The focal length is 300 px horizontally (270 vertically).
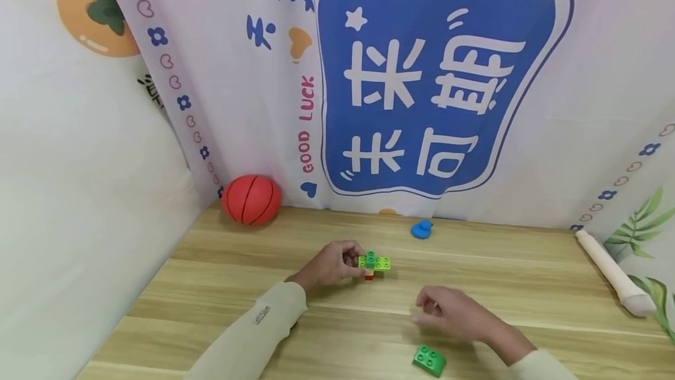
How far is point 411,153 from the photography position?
638 millimetres

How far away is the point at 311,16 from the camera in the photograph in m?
0.506

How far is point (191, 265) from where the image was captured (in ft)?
2.145

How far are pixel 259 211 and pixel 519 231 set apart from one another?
2.110 ft

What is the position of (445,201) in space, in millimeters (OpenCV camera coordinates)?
(268, 31, 727)

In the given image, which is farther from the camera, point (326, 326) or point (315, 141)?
point (315, 141)

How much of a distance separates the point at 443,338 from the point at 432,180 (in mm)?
363

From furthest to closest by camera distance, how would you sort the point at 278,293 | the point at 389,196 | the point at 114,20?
the point at 389,196 → the point at 114,20 → the point at 278,293

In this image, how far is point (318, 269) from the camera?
530 millimetres

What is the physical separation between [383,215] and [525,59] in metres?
0.488

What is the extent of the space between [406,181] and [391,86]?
26.1cm

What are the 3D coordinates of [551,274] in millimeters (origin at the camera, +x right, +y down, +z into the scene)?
(474, 208, 622)

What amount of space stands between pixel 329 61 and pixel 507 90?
1.040 feet

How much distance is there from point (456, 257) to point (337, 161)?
1.190 ft

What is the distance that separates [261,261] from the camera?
0.667 metres

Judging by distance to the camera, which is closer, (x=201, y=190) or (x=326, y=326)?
(x=326, y=326)

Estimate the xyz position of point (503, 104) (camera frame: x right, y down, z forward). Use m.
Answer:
(0.308, -0.177, 0.543)

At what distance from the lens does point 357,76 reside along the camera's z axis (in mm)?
505

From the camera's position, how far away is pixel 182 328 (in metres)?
0.537

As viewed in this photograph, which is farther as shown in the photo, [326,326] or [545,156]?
[545,156]

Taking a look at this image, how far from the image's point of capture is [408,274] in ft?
2.043

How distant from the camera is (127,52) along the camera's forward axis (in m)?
0.533

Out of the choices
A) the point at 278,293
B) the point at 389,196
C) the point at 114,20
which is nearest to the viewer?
the point at 278,293
